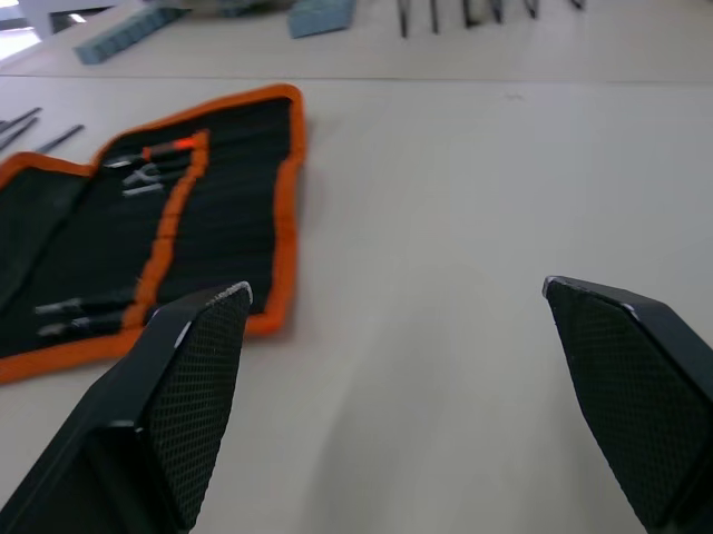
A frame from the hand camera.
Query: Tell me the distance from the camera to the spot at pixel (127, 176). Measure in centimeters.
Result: 30.6 centimetres
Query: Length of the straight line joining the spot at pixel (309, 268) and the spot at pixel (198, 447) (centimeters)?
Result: 14.2 centimetres
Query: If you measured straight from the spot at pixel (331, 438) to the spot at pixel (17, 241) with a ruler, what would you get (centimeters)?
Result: 24.9 centimetres
